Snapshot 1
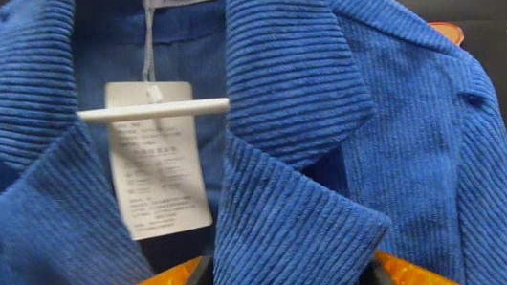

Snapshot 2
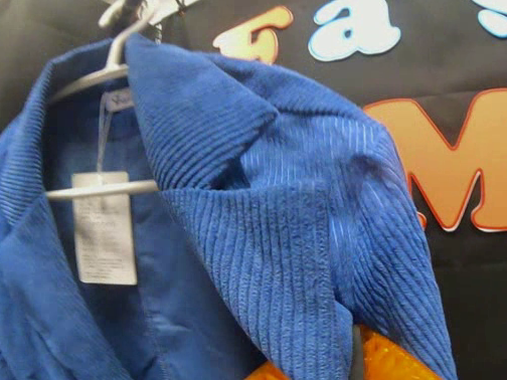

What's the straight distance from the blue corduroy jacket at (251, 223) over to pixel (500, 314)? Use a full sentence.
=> The distance of the blue corduroy jacket at (251, 223) from pixel (500, 314) is about 65.2 centimetres.
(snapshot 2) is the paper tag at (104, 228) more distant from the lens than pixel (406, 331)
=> Yes
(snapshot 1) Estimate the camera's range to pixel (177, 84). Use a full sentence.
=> Measured from the camera, pixel (177, 84) is 16.9 centimetres away.
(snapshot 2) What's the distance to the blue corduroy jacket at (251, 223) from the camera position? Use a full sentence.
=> The blue corduroy jacket at (251, 223) has a depth from the camera of 12.6 centimetres.
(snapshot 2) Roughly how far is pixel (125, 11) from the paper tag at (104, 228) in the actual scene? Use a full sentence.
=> The segment joining pixel (125, 11) and the paper tag at (104, 228) has a length of 21.0 centimetres.
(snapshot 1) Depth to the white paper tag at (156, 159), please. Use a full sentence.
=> By my estimate, the white paper tag at (156, 159) is 16.3 centimetres from the camera.
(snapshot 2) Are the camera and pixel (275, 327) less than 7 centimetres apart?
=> No
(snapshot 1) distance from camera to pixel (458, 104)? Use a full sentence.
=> The camera sees pixel (458, 104) at a depth of 14.8 centimetres.
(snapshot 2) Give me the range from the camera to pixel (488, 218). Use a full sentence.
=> The range from the camera to pixel (488, 218) is 49.0 centimetres.
